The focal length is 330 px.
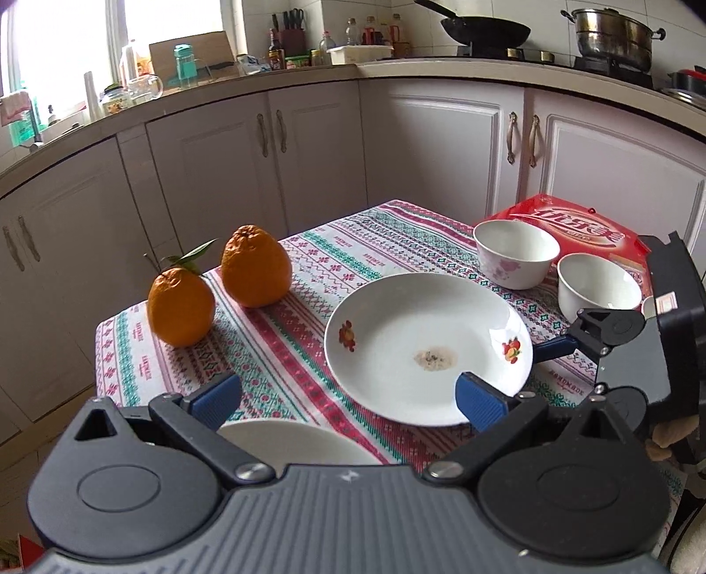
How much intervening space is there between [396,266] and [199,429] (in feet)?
1.218

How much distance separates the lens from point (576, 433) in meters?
0.063

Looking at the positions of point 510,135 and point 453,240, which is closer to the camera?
point 453,240

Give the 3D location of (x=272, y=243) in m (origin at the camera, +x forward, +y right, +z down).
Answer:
(0.345, -0.084, -0.058)

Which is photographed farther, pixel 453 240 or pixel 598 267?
pixel 453 240

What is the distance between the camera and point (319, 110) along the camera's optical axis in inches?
39.22

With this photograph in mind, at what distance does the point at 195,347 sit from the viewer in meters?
0.326

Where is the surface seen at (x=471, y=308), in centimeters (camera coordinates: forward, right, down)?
(32.2, 12.4, 1.2)

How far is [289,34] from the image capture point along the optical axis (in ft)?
3.634

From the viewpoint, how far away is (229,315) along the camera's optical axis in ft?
1.207

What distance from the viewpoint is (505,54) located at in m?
0.746

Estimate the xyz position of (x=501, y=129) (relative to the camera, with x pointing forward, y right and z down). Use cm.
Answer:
(73.6, 40.9, -45.0)

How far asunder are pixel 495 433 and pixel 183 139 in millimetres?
980

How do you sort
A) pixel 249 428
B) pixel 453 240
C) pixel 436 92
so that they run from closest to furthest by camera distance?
pixel 249 428 < pixel 453 240 < pixel 436 92

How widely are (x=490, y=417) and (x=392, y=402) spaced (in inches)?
6.20

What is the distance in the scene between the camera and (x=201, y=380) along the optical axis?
0.950 ft

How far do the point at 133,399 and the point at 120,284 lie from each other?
2.417ft

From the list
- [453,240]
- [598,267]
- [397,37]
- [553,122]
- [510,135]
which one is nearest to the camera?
[598,267]

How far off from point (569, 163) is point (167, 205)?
3.601 feet

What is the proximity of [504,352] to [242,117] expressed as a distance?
3.099ft

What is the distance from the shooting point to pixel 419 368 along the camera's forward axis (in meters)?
0.285

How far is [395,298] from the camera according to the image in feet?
1.113
